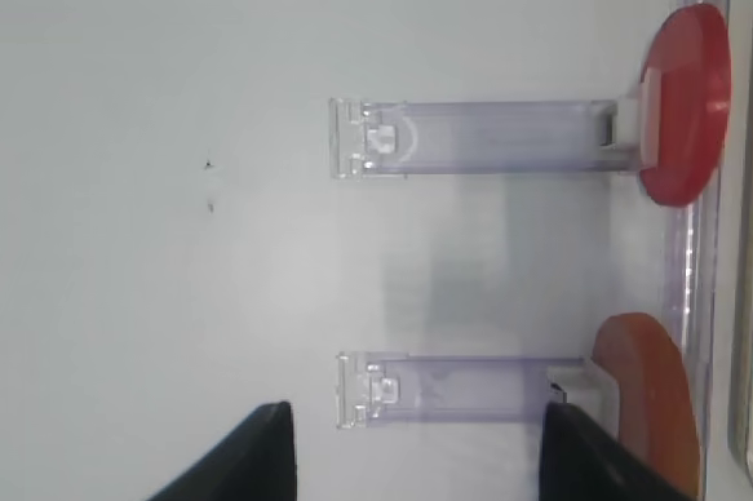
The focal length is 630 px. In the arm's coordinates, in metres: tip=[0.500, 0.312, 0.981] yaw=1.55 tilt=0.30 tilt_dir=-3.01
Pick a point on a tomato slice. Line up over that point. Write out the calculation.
Tomato slice: pixel (683, 105)
Where the gripper would land: (432, 304)
Gap right in the image: about 0.100 m
Gap up in the image: about 0.086 m
Image right, in the arm's axes = (cos(yaw), sin(yaw)) = (cos(1.55), sin(1.55)) = (0.021, 1.000)
Image up, in the arm's axes = (-sin(yaw), cos(yaw)) = (-1.000, 0.021)
Move = gap right * image right + gap up * image up = 0.100 * (0.021, 1.000) + 0.086 * (-1.000, 0.021) = (-0.084, 0.102) m
New position = tip + move = (0.500, 0.312) + (-0.084, 0.102) = (0.416, 0.414) m
Length of the move = sqrt((-0.084)^2 + 0.102^2) = 0.132 m
Already lined up (within 0.02 m)? 0.132 >= 0.02, so no
